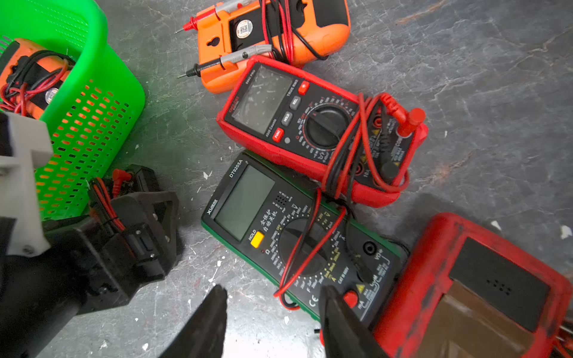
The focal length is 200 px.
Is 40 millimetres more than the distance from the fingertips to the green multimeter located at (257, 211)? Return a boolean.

False

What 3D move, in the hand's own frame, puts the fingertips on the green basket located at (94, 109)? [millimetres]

184 millimetres left; 56 millimetres up; 145 millimetres forward.

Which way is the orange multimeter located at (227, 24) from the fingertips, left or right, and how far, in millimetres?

57 millimetres left.

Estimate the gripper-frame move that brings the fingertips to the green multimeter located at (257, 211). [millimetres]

18 millimetres left; 20 millimetres down; 91 millimetres forward.

